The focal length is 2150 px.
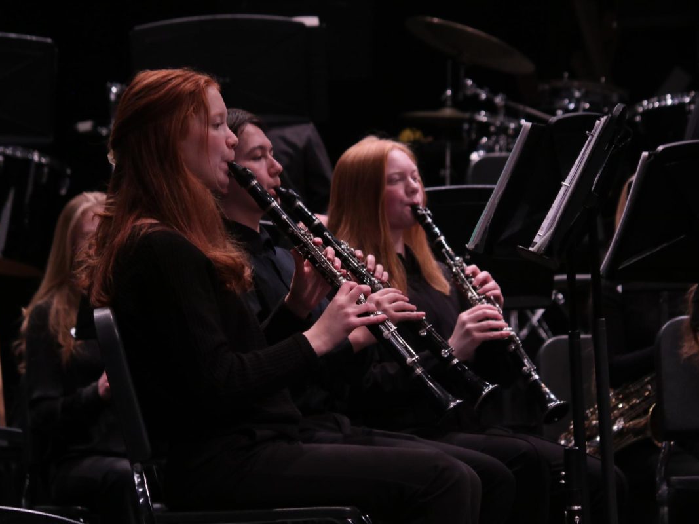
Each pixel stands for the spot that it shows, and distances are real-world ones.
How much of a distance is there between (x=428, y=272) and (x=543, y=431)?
92cm

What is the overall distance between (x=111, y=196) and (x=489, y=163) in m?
4.22

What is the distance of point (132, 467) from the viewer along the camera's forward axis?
13.0ft

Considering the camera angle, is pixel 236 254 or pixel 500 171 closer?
pixel 236 254

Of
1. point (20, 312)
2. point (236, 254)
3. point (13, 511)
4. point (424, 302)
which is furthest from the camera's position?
point (20, 312)

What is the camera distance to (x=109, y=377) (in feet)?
12.6

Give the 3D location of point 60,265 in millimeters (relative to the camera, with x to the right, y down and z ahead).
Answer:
(-952, 12, 7096)

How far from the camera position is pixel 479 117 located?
37.8 ft

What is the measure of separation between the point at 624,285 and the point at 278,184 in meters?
1.69

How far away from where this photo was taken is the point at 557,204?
4.47m

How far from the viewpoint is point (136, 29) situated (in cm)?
826

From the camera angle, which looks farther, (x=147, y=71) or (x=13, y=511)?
(x=147, y=71)

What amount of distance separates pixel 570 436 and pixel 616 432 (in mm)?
152

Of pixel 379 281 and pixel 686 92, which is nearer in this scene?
pixel 379 281

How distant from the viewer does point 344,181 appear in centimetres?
672

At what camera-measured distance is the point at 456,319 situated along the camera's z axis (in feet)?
21.2

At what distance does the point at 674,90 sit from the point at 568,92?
91cm

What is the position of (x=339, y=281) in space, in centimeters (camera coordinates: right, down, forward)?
(-2, 4, 480)

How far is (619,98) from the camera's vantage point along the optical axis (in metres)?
12.5

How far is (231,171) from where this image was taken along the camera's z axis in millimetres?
5144

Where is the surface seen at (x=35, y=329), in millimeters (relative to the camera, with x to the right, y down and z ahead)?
(-986, 213, 6772)

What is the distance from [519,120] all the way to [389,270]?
18.2 feet

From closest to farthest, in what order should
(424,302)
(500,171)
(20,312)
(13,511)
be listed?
1. (13,511)
2. (424,302)
3. (500,171)
4. (20,312)
